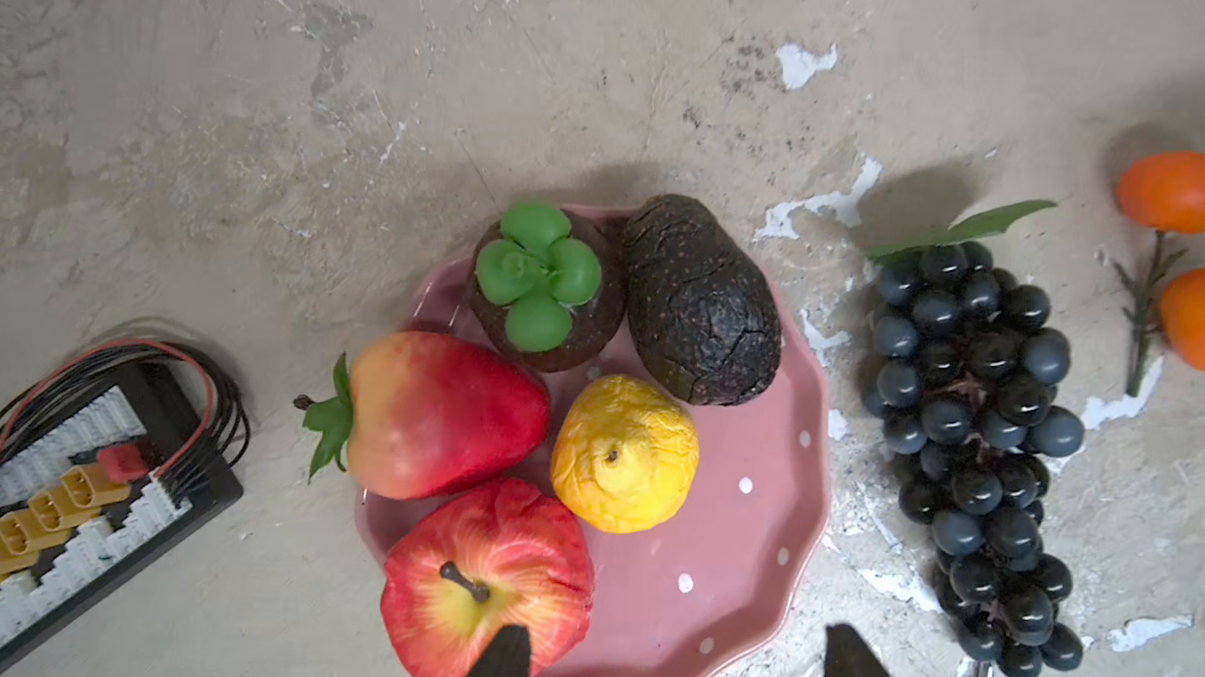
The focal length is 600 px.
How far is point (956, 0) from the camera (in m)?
0.298
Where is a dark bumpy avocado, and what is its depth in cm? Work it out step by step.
Pixel: (699, 298)
Endpoints: (664, 195), (730, 404)
Size in the image = √((730 − 664)² + (404 − 195)²) = 219 px
Real size ≈ 7.7 cm
Depth = focal length × real size / size in the image = 600 × 7.7 / 219 = 21.1 cm
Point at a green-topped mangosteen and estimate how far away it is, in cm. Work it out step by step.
Pixel: (546, 266)
Endpoints: (475, 252), (619, 324)
Size in the image = √((619 − 475)² + (324 − 252)²) = 161 px
Real size ≈ 5.8 cm
Depth = focal length × real size / size in the image = 600 × 5.8 / 161 = 21.6 cm
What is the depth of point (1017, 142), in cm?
29.3
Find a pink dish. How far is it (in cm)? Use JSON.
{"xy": [699, 580], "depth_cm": 25.8}
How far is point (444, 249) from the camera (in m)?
0.274
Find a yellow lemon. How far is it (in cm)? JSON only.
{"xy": [622, 465], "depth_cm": 20.0}
